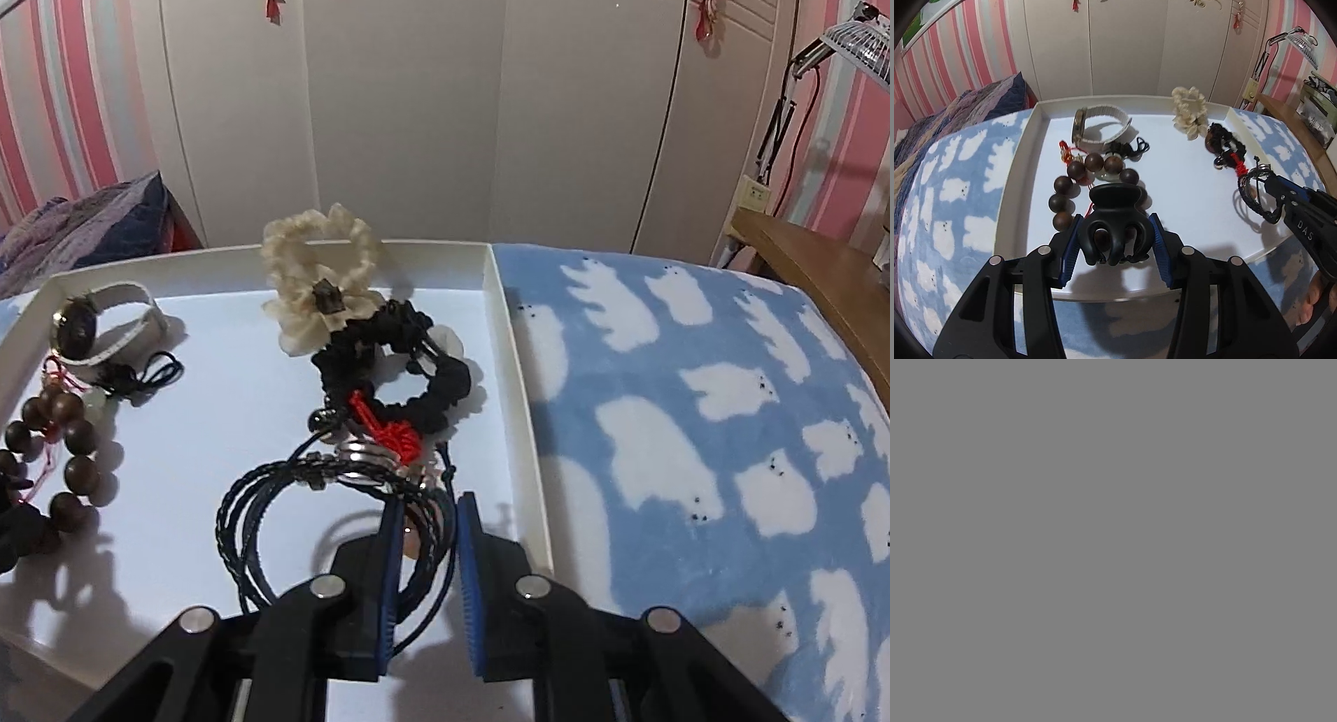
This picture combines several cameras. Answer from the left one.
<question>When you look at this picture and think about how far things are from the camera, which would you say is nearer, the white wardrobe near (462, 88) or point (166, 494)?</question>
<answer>point (166, 494)</answer>
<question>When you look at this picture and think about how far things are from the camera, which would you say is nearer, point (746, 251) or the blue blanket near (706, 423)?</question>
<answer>blue blanket near (706, 423)</answer>
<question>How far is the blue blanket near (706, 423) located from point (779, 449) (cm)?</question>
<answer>5.5</answer>
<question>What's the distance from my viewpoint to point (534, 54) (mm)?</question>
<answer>727</answer>
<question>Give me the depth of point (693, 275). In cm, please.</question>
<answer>30.4</answer>
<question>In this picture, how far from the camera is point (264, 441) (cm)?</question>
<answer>18.3</answer>
